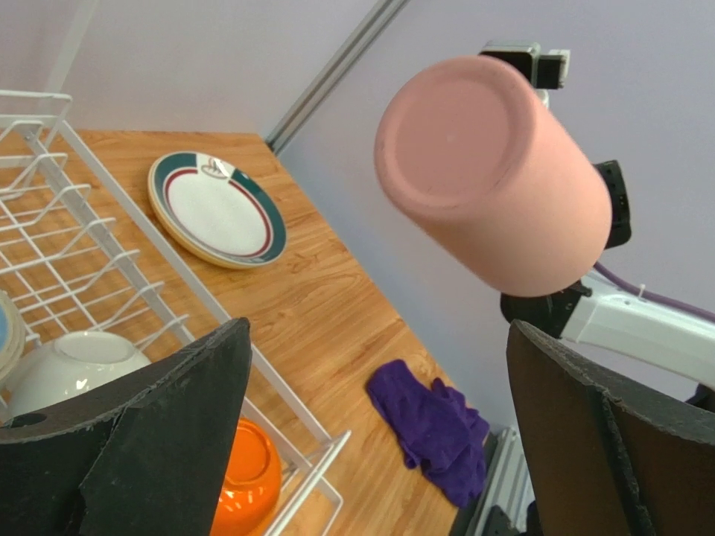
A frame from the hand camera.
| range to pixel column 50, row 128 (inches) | 18 |
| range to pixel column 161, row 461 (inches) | 4 |
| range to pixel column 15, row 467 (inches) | 2 |
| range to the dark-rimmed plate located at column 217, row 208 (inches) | 27 |
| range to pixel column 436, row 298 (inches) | 37 |
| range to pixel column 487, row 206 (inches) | 9 |
